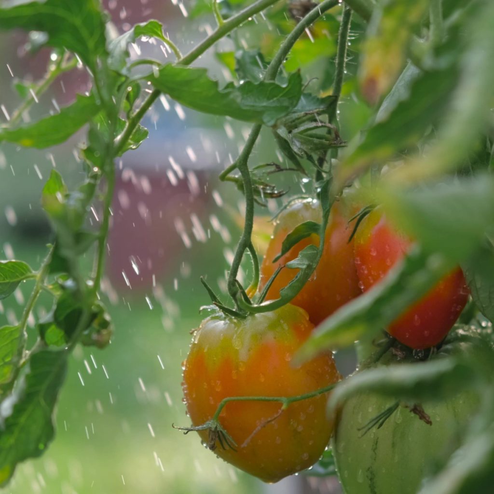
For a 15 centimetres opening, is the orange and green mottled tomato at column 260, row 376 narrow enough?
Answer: yep
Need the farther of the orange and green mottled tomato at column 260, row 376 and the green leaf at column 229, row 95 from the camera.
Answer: orange and green mottled tomato
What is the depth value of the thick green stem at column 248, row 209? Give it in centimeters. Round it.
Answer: 58
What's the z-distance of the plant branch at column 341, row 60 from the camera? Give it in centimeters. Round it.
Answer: 62
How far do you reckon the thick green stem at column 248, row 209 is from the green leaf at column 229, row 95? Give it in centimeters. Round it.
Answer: 11
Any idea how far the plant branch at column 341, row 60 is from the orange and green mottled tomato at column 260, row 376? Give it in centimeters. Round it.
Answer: 18
